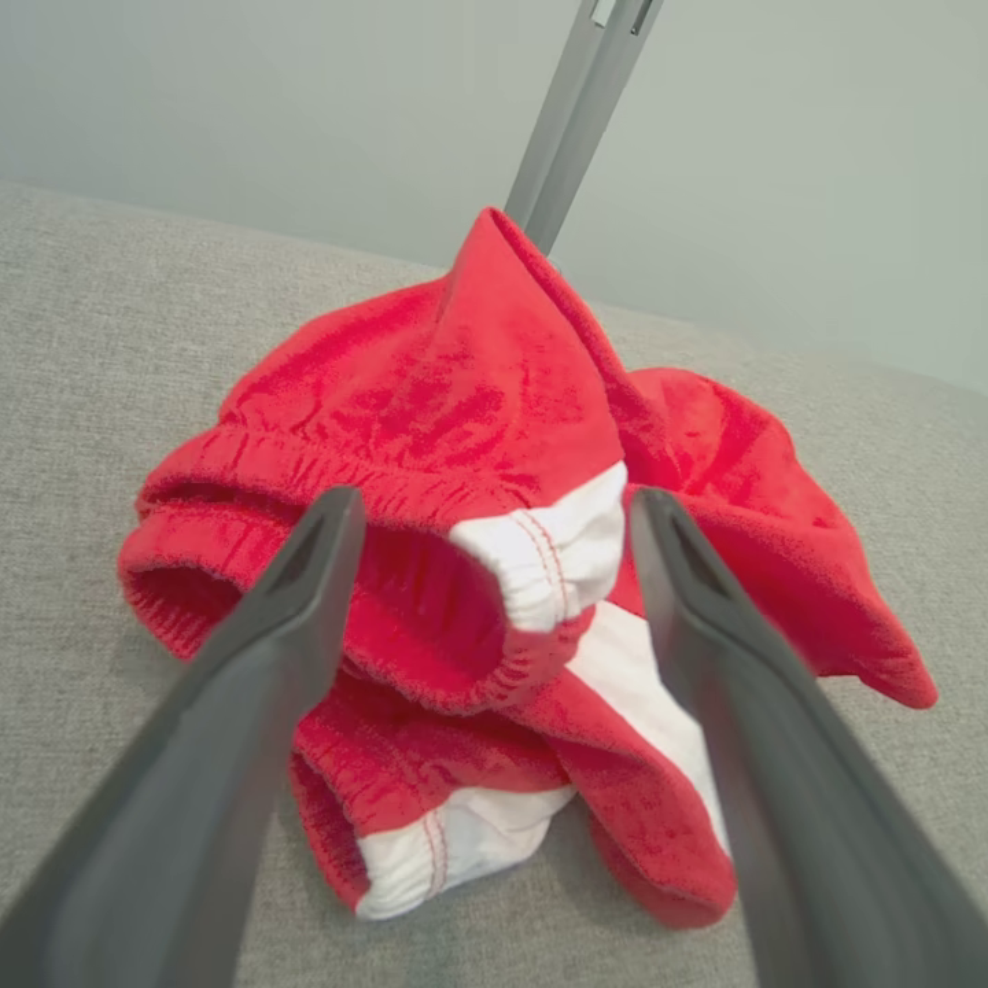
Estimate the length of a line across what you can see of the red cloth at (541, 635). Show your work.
True span ≈ 16.8 cm
Opposite edges: (315, 319), (731, 899)
Apparent span = √((731 - 315)² + (899 - 319)²) = 714 px
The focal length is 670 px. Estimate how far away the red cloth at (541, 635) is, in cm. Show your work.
Distance = focal length × true span / apparent span = 670 × 16.8 / 714 = 15.8 cm
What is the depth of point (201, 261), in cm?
30.1
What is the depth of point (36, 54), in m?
0.500
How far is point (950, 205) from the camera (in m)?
0.780
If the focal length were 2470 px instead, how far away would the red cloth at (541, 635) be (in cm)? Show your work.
Distance = focal length × true span / apparent span = 2470 × 16.8 / 714 = 58.1 cm
